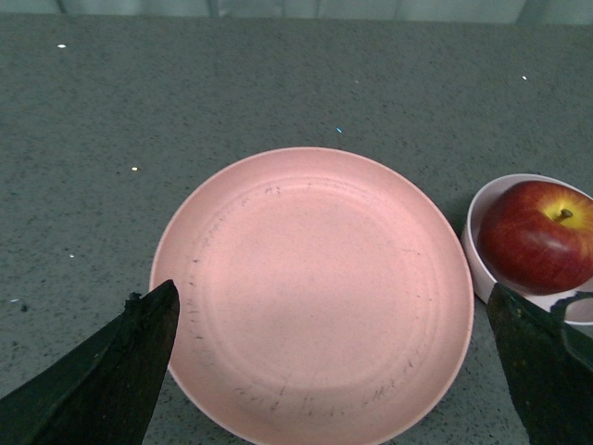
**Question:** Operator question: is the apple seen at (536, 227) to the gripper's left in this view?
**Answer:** No.

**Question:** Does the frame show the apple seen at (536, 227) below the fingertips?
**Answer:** No.

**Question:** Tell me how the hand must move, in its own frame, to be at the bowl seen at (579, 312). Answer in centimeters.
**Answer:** It's 18.5 cm right, 11.0 cm down and 11.0 cm forward in the gripper's frame.

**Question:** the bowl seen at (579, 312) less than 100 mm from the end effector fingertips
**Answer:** No.

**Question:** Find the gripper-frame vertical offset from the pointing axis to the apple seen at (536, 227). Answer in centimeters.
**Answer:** Shift 5.1 cm down.

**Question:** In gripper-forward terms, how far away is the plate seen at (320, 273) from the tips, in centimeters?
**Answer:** It's 14.9 cm.

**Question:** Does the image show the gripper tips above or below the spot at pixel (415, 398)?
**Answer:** The gripper tips appear above the spot at pixel (415, 398) in the image.

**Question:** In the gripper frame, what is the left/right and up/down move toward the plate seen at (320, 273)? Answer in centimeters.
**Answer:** It's 0.8 cm right and 10.4 cm down.

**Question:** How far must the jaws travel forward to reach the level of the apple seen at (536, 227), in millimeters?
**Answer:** Around 126 mm forward.

